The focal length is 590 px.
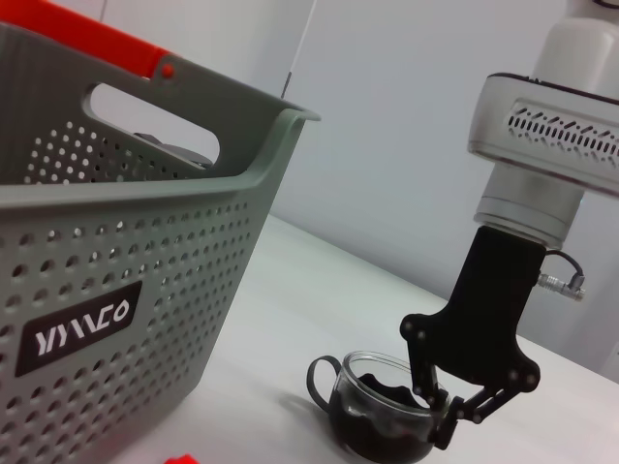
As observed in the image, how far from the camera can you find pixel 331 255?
0.806 meters

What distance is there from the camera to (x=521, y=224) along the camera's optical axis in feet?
1.144

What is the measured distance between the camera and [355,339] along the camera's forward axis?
0.562 meters

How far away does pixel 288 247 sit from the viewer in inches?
30.08

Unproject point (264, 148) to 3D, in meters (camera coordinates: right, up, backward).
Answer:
(-0.022, 0.041, -0.292)

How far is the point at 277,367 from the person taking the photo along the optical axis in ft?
1.496

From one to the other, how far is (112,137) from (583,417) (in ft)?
1.678

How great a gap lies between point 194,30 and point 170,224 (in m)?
0.438

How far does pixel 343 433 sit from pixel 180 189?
0.732ft

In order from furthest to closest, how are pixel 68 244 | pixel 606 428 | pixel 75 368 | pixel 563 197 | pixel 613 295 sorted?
pixel 613 295 > pixel 606 428 > pixel 563 197 > pixel 75 368 > pixel 68 244

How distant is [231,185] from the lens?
0.260 metres

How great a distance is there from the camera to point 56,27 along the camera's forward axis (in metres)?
0.414

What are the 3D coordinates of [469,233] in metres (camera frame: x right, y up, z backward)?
(0.222, -0.003, -0.827)

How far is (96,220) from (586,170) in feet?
0.817

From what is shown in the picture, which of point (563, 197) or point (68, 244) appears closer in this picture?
point (68, 244)

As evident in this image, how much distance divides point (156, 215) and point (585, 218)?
0.706 m

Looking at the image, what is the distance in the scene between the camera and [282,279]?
646 mm

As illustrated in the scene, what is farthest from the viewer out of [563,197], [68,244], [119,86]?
[119,86]

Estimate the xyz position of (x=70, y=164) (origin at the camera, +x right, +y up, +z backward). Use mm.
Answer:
(-172, 49, -425)

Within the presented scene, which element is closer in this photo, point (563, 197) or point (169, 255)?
point (169, 255)

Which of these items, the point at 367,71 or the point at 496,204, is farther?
the point at 367,71

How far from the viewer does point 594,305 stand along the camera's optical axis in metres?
0.803

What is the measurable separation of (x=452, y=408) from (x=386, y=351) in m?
0.176
